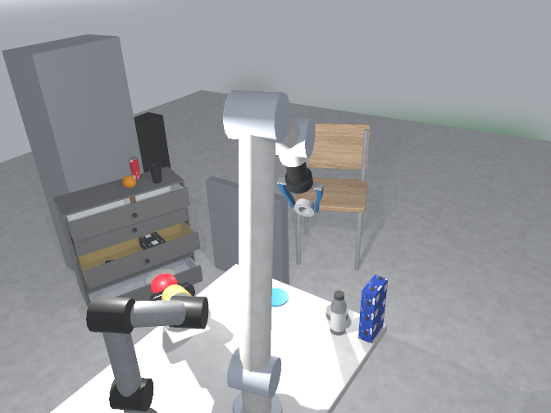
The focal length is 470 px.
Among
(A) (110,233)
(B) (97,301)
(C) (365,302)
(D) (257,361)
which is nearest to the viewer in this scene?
(B) (97,301)

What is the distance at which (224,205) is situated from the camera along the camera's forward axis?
2815 mm

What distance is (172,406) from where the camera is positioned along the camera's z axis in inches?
46.82

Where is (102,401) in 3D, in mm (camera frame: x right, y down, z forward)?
(-454, 513, 1204)

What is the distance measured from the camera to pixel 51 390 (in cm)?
225.8

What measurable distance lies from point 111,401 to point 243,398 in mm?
302

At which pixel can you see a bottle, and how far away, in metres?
[338,314], 1.360 metres

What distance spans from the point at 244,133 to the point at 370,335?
2.545 ft

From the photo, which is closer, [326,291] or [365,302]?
[365,302]

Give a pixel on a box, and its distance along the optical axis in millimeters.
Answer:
[372, 308], 1309 millimeters

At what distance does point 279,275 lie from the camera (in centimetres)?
279.8

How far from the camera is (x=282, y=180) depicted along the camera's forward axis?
127.3cm

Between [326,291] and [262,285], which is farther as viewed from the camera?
[326,291]

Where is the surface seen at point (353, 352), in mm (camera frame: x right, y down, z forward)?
(221, 415, 1340)

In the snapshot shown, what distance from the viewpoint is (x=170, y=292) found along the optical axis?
3.729ft

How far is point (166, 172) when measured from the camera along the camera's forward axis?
2881mm

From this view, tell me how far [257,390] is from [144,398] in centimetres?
25.5

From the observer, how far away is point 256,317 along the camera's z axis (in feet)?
3.280

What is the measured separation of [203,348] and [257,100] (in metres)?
0.818
